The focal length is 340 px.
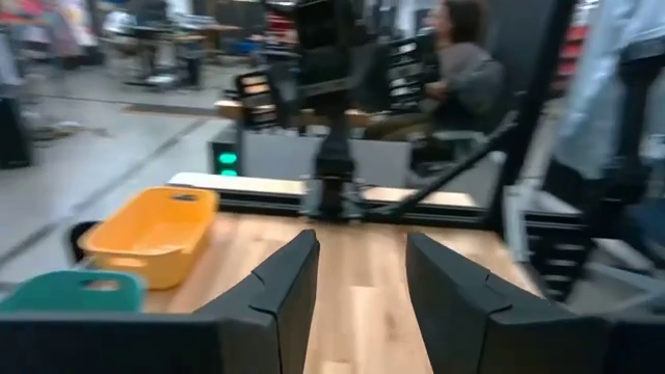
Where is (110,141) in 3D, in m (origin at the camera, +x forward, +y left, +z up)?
(3.348, 2.250, 0.481)

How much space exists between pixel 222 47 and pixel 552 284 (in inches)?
220.73

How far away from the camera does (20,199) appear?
7.487ft

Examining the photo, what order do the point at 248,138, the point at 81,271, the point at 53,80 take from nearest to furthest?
the point at 81,271
the point at 248,138
the point at 53,80

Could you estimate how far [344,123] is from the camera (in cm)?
66.9

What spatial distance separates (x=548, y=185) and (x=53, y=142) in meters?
4.495

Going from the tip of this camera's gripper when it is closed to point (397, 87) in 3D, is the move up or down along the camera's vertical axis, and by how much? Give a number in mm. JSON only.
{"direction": "up", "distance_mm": 116}

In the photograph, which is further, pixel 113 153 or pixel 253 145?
pixel 113 153

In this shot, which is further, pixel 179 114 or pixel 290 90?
pixel 179 114

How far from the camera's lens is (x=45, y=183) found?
251.5 centimetres

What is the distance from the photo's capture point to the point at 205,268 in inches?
22.12

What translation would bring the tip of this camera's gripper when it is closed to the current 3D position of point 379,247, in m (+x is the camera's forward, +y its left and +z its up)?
(0.540, -0.077, -0.093)

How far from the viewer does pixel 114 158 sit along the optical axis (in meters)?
3.003

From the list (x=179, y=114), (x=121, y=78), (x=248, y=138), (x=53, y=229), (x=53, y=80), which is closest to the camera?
(x=248, y=138)

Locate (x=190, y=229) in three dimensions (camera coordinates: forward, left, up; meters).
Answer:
(0.641, 0.275, -0.075)

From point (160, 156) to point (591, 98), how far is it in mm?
3451

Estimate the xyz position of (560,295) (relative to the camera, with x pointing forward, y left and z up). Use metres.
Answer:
(0.776, -0.527, -0.247)

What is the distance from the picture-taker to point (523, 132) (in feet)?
2.090

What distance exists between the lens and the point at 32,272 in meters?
1.678

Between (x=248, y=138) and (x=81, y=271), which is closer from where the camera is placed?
(x=81, y=271)

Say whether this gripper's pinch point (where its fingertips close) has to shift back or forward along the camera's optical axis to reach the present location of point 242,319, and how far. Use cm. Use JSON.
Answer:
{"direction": "back", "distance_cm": 5.4}

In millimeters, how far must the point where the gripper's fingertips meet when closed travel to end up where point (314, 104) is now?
247

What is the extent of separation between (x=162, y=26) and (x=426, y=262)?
6034 mm

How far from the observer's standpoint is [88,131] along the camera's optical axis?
11.633 ft

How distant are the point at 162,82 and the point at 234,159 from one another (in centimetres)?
383.1

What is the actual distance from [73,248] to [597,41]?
2.948m

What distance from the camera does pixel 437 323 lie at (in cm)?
8.0
